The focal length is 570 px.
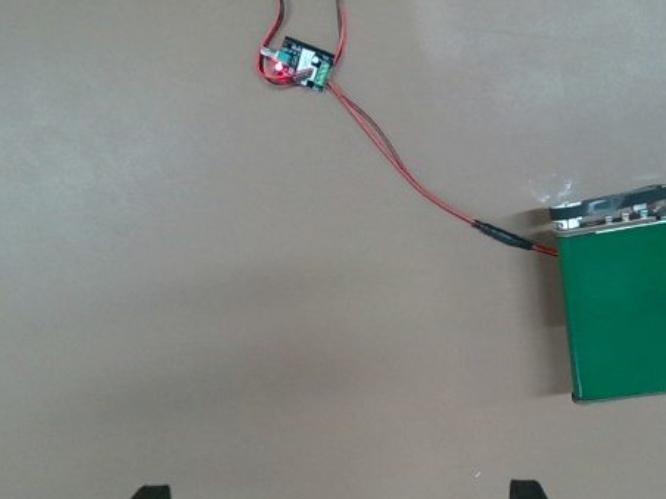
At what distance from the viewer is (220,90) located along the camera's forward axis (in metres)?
0.56

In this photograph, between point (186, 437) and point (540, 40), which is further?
point (186, 437)

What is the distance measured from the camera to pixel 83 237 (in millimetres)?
604

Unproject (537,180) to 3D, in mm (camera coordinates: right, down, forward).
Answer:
(192, -65, 525)

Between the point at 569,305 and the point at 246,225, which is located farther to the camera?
the point at 246,225

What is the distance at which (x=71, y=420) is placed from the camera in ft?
2.11

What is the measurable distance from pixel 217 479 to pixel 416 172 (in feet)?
1.30

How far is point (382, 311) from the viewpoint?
56.8 centimetres

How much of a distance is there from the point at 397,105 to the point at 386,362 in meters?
0.25

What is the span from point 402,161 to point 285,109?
0.12m

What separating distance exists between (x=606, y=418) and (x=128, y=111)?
564 millimetres

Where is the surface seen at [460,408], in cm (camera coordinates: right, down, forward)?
(13.1, 16.4, 57.2)

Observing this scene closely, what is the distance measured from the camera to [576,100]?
50.9 centimetres

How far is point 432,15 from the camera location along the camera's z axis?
1.698ft

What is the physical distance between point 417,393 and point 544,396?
0.422 feet

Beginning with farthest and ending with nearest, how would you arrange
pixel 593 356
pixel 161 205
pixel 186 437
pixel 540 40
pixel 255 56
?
1. pixel 186 437
2. pixel 161 205
3. pixel 255 56
4. pixel 540 40
5. pixel 593 356

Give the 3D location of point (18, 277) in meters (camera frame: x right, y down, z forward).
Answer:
(-0.328, 0.030, 0.623)

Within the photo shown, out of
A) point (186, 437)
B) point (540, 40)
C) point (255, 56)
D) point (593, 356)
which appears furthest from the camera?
point (186, 437)

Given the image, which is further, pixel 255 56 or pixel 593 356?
pixel 255 56

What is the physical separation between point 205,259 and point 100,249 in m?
0.11

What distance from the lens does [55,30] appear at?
0.57m

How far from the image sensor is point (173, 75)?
563mm

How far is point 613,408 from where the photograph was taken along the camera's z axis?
548 millimetres
